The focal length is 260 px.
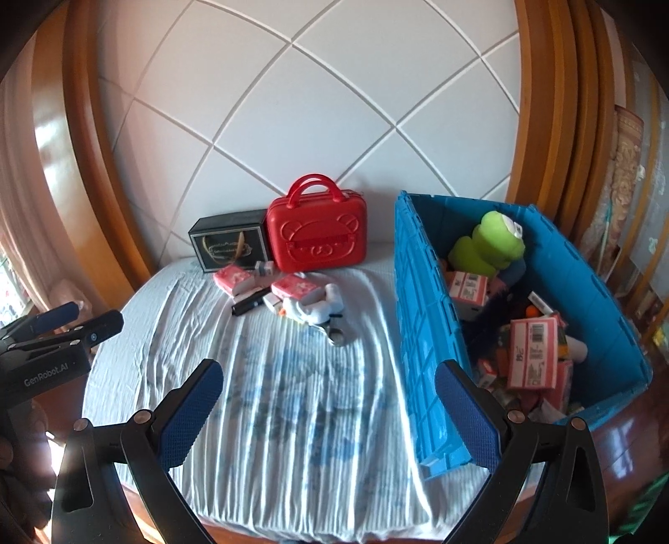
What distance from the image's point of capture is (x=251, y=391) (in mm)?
558

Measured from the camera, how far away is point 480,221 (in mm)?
625

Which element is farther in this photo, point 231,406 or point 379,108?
point 379,108

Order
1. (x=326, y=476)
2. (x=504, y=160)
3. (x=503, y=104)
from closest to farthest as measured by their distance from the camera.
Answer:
1. (x=326, y=476)
2. (x=503, y=104)
3. (x=504, y=160)

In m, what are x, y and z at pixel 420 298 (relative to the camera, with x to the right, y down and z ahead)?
(0.141, 0.019, 0.409)

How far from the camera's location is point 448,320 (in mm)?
303

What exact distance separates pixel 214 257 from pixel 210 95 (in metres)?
0.564

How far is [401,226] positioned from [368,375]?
1.192ft

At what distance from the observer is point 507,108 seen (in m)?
0.607

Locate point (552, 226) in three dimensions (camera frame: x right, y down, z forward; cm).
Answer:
(56.6, -15.5, 48.0)

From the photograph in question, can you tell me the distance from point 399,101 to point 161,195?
2.993 feet

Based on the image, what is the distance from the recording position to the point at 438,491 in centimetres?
35.9

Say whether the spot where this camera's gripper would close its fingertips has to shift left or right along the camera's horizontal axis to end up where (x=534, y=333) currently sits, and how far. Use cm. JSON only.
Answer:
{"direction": "right", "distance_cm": 33.9}

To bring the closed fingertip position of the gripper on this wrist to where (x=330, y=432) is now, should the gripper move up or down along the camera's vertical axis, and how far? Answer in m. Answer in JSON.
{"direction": "down", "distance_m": 0.267}

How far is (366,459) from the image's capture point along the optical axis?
16.97 inches

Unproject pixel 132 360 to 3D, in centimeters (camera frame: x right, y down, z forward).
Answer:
(-62.9, 23.3, 60.9)

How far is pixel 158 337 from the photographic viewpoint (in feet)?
2.224

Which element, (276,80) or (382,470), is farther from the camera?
(276,80)

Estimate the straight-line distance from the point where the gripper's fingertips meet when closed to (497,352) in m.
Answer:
0.430

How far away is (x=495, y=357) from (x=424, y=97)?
2.500 ft

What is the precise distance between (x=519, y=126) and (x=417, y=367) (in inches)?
34.01

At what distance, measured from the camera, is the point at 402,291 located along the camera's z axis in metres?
0.589

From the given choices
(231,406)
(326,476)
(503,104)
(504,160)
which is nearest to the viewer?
(326,476)

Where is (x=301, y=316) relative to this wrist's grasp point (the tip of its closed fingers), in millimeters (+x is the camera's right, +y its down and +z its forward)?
(-81, 40, 519)

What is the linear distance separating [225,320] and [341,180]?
0.587 m

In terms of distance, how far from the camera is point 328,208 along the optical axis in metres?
0.723

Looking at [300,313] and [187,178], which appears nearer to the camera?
[300,313]
